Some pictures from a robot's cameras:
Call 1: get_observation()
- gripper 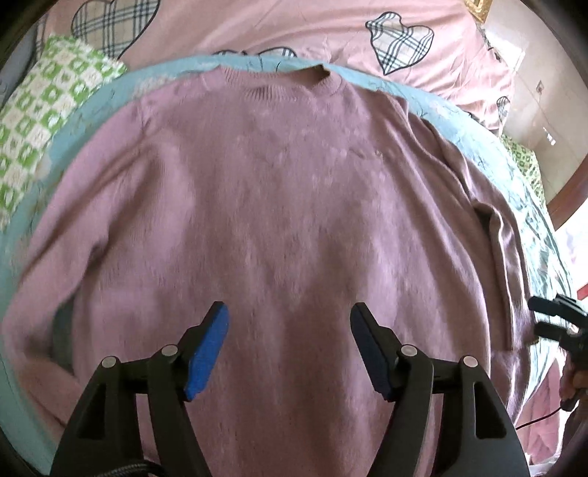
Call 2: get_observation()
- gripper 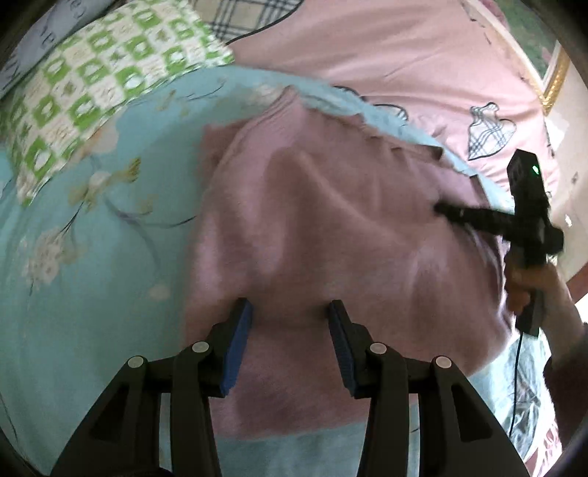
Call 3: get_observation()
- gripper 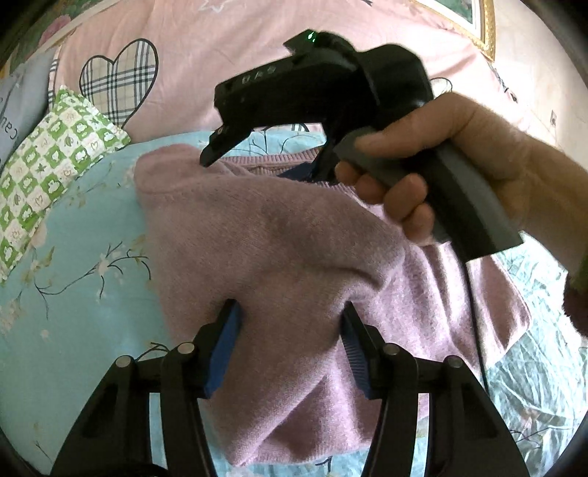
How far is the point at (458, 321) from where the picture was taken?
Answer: approx. 0.15 m
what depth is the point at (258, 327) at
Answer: approx. 0.11 m
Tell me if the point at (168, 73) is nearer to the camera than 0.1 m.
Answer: no
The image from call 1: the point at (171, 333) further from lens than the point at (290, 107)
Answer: no
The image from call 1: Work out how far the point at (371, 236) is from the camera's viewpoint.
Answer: approx. 0.19 m
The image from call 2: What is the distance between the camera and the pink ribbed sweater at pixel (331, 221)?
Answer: approx. 0.15 m
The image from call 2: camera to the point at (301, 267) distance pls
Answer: approx. 0.13 m
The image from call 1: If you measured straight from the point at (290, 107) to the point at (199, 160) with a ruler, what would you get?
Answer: approx. 0.14 m
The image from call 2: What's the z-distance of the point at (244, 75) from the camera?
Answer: approx. 0.26 m
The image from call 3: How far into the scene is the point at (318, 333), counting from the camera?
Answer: approx. 0.11 m
